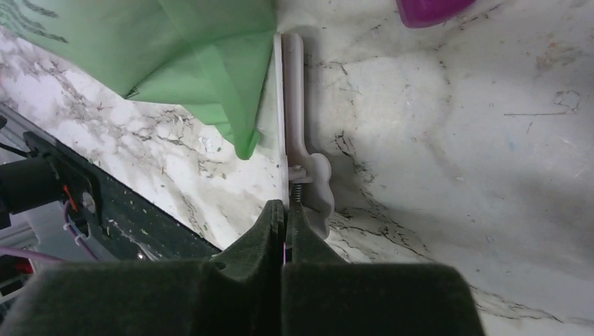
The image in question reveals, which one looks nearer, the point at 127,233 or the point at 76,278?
the point at 76,278

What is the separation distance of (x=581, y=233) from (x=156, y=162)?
27.7 centimetres

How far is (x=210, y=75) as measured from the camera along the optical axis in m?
0.143

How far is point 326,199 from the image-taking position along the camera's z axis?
154 mm

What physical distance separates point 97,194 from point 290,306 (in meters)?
0.409

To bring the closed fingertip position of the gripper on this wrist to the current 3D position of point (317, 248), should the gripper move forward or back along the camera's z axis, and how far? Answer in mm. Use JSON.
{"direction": "back", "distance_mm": 62}

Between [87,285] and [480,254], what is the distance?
0.476 feet

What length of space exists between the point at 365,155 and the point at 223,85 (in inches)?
3.05

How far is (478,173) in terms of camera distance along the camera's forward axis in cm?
12.2

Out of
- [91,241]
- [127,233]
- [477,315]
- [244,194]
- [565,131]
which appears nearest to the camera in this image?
[477,315]

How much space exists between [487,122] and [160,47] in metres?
0.133

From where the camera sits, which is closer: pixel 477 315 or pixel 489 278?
pixel 477 315

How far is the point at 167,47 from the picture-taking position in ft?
0.409

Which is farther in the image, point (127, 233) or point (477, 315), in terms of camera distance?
point (127, 233)

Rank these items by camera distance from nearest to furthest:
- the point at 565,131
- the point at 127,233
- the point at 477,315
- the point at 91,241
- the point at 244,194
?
the point at 477,315 → the point at 565,131 → the point at 244,194 → the point at 127,233 → the point at 91,241

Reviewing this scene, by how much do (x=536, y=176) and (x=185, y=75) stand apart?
150 millimetres

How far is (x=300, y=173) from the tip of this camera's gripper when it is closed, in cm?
1.8

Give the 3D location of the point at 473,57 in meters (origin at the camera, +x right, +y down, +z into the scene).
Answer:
(0.064, -0.042, 0.111)

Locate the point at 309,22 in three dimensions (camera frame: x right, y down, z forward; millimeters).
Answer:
(5, -70, 143)

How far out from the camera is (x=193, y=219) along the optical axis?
0.259 metres

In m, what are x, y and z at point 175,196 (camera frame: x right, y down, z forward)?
(-0.107, 0.023, 0.264)

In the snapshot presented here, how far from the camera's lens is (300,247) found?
0.291 feet

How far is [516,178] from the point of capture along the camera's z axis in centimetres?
11.5

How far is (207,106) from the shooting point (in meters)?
0.160

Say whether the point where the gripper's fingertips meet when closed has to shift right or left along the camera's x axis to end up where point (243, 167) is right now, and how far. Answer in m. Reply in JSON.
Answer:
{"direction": "left", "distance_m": 0.031}

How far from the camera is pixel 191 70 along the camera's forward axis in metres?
0.139

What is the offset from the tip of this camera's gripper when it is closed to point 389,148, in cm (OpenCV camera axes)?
(4.7, -2.9, -0.9)
